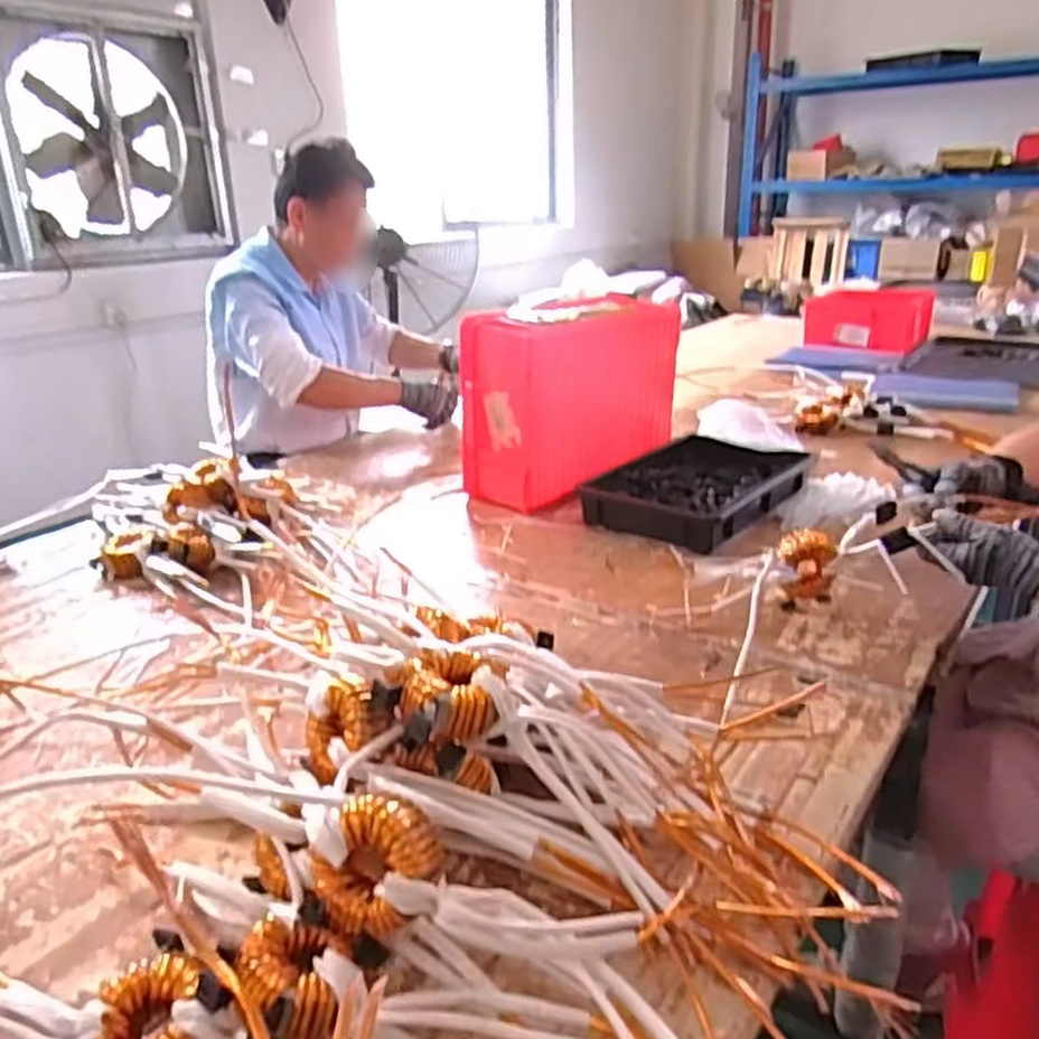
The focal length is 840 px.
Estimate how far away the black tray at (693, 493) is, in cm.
133.8
